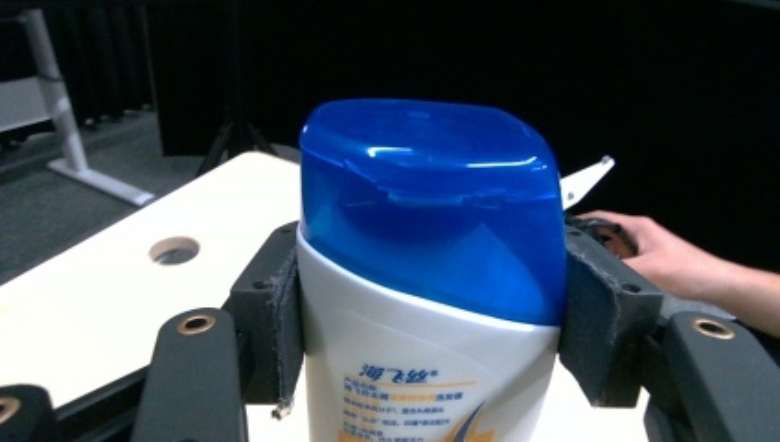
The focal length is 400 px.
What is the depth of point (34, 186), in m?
1.47
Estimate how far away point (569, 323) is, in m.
0.08
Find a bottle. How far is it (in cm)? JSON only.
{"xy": [431, 249], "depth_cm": 6.8}
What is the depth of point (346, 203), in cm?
6.8
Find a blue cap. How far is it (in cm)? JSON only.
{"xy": [431, 186], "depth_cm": 6.5}
